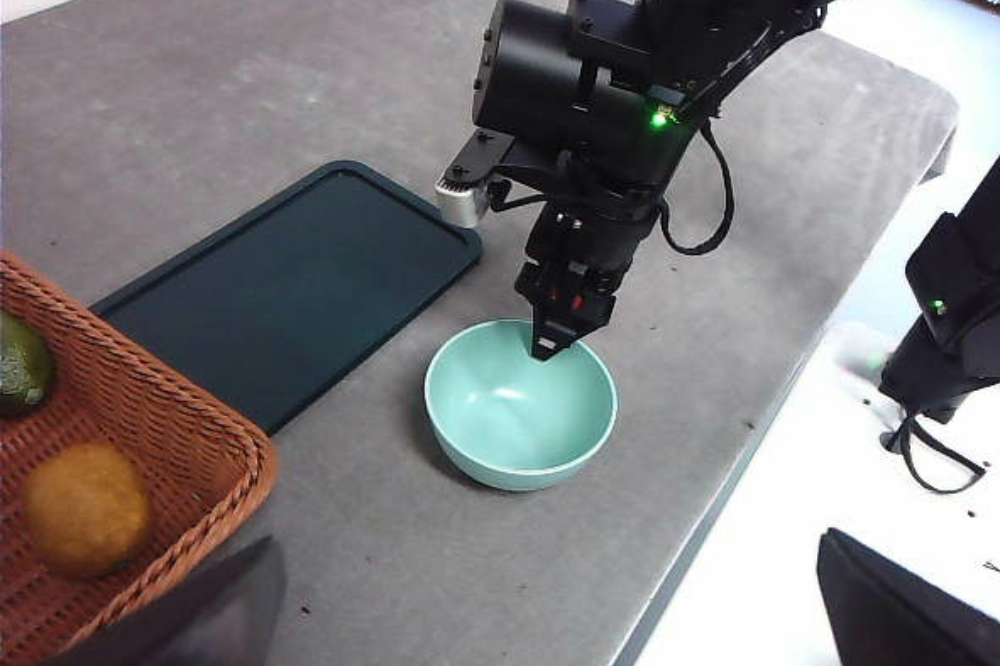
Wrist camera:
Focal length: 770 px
> What's the straight-line gap from fingertip to the bowl @ [523, 406]?
0.401 metres
> How far am I from the green fruit @ [19, 365], measured at the fingertips?
0.438 metres
